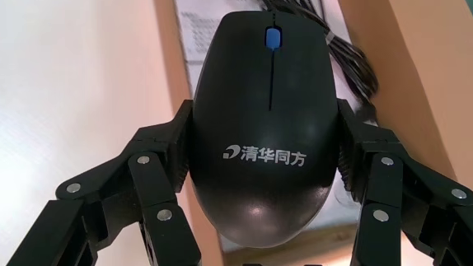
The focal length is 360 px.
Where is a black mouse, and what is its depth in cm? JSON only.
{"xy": [264, 137], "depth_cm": 12.3}
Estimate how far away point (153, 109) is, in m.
0.245
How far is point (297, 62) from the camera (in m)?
0.138
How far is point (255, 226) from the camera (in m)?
0.126
